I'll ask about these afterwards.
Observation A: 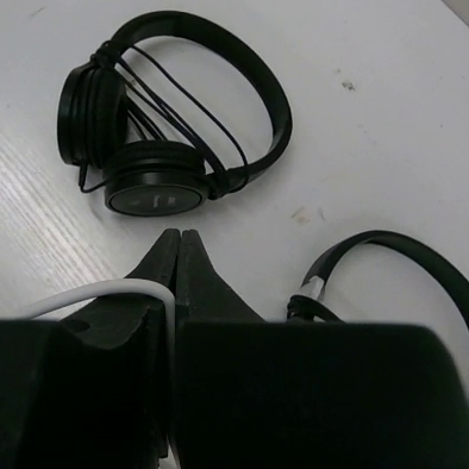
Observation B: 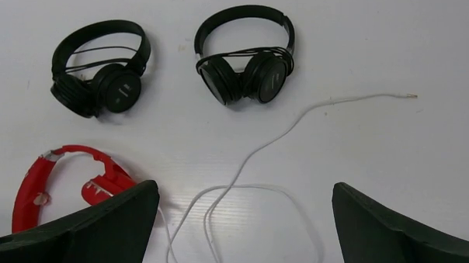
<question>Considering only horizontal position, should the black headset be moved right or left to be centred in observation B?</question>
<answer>right</answer>
